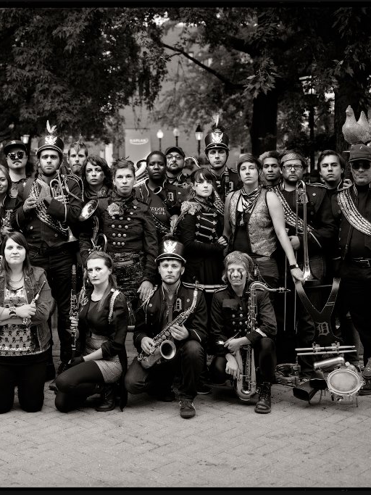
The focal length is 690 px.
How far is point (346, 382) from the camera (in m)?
5.406
